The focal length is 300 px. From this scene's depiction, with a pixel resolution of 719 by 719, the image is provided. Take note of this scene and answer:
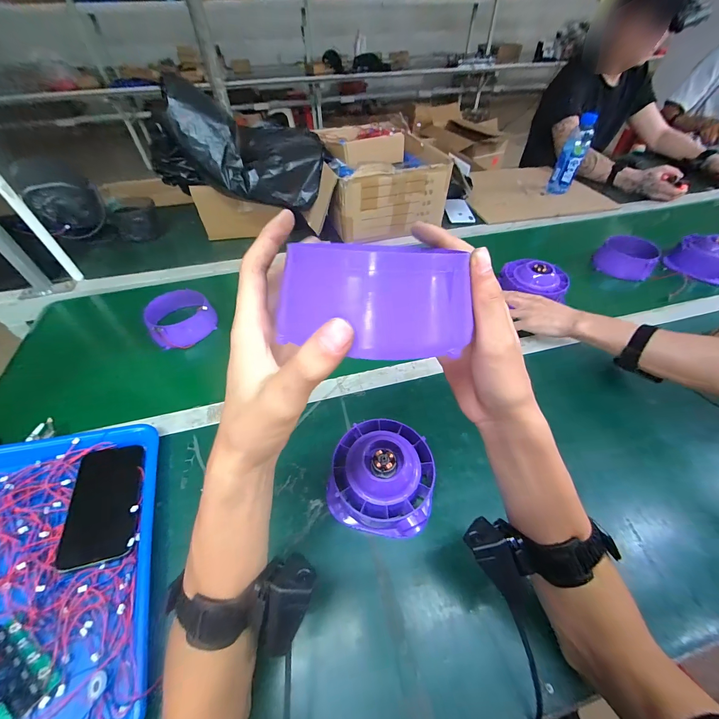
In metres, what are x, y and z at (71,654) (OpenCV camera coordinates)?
(-0.283, 0.289, 0.299)

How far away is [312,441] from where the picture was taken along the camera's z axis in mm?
455

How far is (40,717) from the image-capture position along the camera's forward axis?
271 mm

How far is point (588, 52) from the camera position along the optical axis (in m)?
1.127

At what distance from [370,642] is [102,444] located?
1.386ft

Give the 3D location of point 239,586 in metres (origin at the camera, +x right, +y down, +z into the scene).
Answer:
(-0.086, 0.163, 0.219)

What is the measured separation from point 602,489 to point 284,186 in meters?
0.805

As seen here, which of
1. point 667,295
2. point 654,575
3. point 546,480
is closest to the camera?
point 546,480

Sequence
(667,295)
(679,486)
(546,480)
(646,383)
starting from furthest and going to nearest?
(667,295), (646,383), (679,486), (546,480)

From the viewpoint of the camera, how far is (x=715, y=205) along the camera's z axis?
0.978 metres

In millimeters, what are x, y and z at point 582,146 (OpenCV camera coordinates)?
(653, -621, 891)

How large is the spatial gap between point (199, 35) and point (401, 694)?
98.21 inches

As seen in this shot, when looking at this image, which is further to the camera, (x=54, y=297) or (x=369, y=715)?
(x=54, y=297)

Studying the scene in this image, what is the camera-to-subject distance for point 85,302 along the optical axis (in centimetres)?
75.1

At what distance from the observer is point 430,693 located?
0.290 m

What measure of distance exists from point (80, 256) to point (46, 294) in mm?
117

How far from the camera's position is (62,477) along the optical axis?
0.395 meters

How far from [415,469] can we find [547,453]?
0.186 meters

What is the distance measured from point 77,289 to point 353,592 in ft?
2.935

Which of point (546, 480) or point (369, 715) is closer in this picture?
point (546, 480)

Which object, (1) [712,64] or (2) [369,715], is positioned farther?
(1) [712,64]

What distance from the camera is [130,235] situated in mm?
832

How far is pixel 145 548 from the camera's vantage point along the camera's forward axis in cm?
35.1
